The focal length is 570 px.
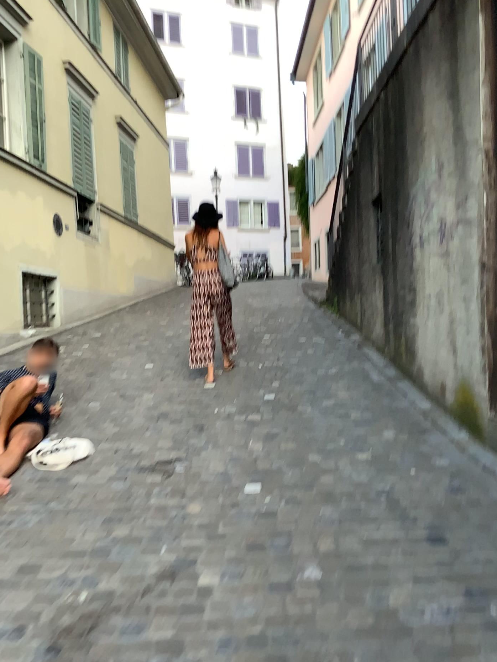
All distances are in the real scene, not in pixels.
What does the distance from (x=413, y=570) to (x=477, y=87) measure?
271 cm

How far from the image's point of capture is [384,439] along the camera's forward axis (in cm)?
382

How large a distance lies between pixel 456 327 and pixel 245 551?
7.20ft

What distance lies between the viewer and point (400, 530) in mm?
2657

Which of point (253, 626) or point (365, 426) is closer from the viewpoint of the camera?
point (253, 626)

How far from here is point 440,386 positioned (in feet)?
13.5

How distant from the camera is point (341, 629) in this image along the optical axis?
1965mm

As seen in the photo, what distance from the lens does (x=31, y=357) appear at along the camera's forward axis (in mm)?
4146

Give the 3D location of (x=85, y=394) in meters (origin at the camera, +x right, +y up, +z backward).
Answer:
(-1.37, -0.53, -4.78)

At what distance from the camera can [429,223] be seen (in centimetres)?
431

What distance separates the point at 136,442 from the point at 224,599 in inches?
69.6

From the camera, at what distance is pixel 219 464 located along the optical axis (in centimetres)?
342

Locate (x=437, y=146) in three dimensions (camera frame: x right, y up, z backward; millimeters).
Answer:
(1391, 1358, -4167)

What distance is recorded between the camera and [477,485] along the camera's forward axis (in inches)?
122

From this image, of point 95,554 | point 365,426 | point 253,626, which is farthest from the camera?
point 365,426

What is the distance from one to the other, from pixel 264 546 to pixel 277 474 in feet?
2.62

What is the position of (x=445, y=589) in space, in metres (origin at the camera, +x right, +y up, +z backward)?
(0.76, -1.00, -2.20)

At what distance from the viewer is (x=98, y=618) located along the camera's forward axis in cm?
201

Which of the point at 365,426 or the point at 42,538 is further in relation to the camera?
the point at 365,426

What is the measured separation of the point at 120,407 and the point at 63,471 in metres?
1.18

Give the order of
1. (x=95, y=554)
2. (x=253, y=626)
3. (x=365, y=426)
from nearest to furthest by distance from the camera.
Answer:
1. (x=253, y=626)
2. (x=95, y=554)
3. (x=365, y=426)

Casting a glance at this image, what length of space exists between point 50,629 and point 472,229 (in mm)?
3112
